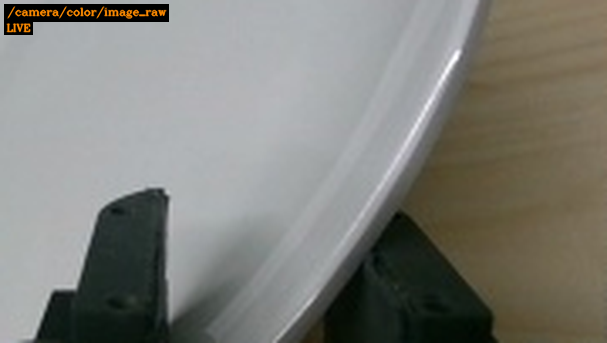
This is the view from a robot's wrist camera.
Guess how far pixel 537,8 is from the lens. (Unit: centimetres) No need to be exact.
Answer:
20 cm
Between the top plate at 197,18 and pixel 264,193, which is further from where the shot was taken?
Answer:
The top plate at 197,18
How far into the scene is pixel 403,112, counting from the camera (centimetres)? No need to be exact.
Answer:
9 cm
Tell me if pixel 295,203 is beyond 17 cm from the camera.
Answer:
Nope
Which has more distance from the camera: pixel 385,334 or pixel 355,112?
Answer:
Pixel 355,112
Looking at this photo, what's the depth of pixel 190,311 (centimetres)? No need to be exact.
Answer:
11 cm
